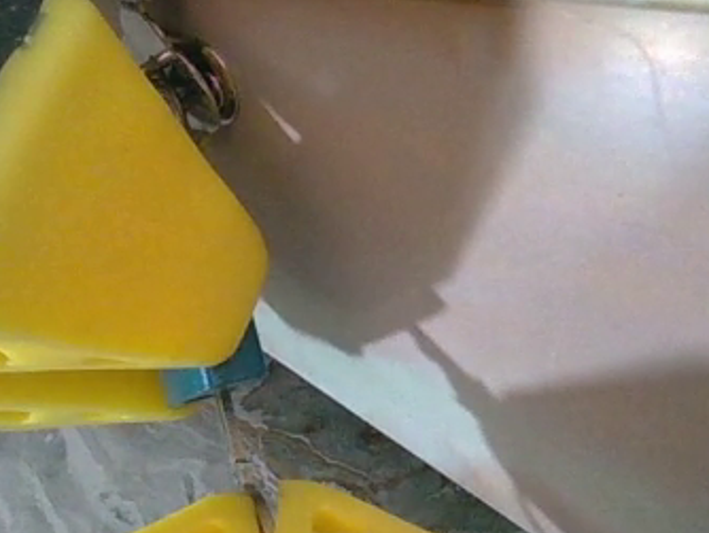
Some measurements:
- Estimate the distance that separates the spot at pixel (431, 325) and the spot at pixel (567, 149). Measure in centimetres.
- 3.7 centimetres
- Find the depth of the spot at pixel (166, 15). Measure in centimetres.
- 10.4 centimetres
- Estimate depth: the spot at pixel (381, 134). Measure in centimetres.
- 8.6 centimetres
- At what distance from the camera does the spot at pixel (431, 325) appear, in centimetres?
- 10.2 centimetres
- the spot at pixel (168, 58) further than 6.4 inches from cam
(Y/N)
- N
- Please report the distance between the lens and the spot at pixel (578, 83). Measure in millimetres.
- 66 millimetres
